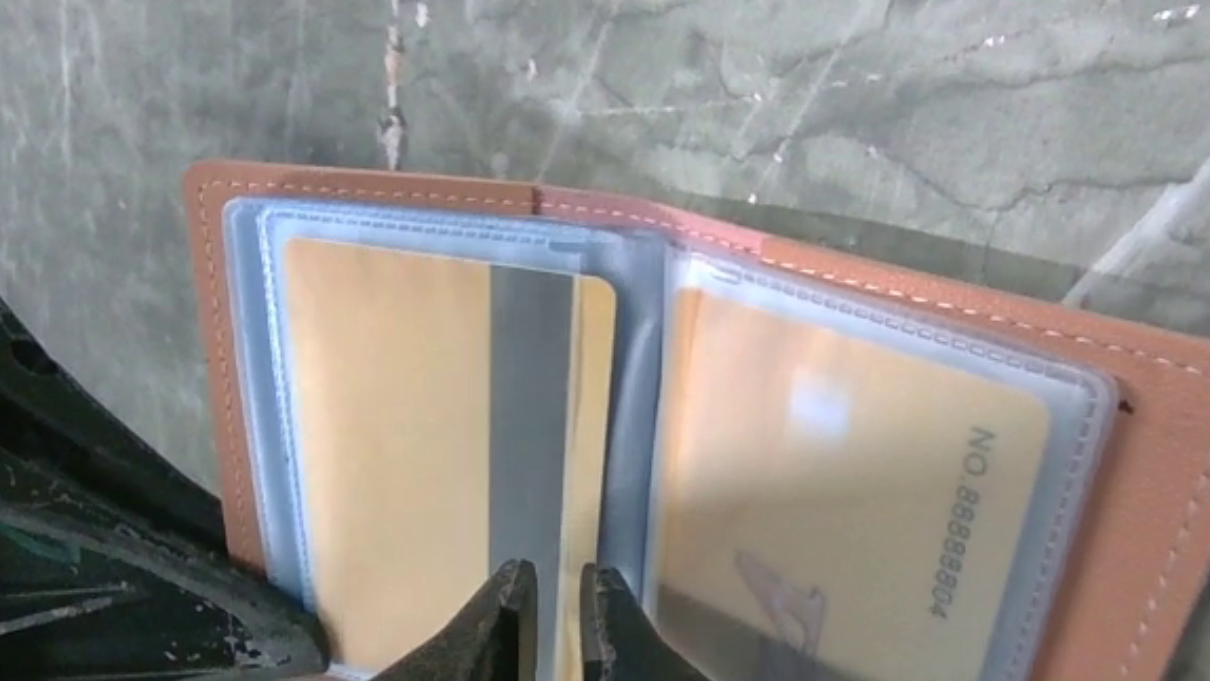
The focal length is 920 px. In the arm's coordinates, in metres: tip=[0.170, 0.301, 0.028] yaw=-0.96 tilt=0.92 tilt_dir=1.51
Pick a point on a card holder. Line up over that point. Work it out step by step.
Card holder: at (1164, 475)
Where the gripper would land: (640, 549)
Error right in the picture ≈ 0.077 m
Error up in the picture ≈ 0.034 m
Picture right, in the arm's axes = (cos(yaw), sin(yaw)) = (cos(-0.96), sin(-0.96)) = (0.574, -0.819)
Picture up, in the arm's axes = (-sin(yaw), cos(yaw)) = (0.819, 0.574)
Move = error right × picture right + error up × picture up = 0.077 × (0.574, -0.819) + 0.034 × (0.819, 0.574) = (0.072, -0.044) m
Target = tip + move = (0.170, 0.301) + (0.072, -0.044) = (0.242, 0.257) m
Distance to move = √(0.072² + (-0.044)²) = 0.084 m
Lined up already (within 0.02 m)? 0.084 ≥ 0.02, so no
